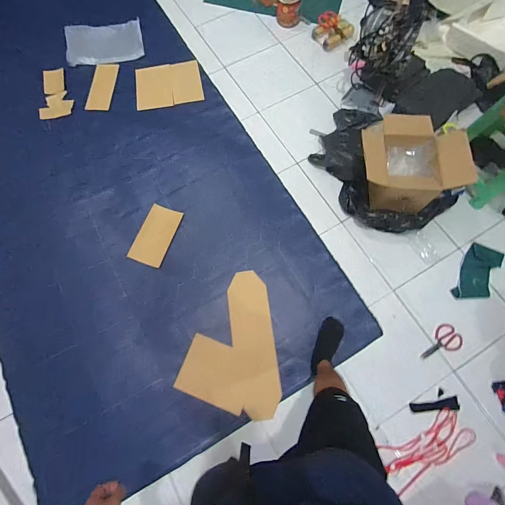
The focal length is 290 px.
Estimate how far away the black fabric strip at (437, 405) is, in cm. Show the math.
Edges: (409, 406), (459, 403)
Physical size ≈ 21.6 cm
Size in pixels = √((459 - 409)² + (406 - 403)²) = 50 px
Distance from the camera = focal length · physical size / size in pixels = 290 · 21.6 / 50 = 125.3 cm
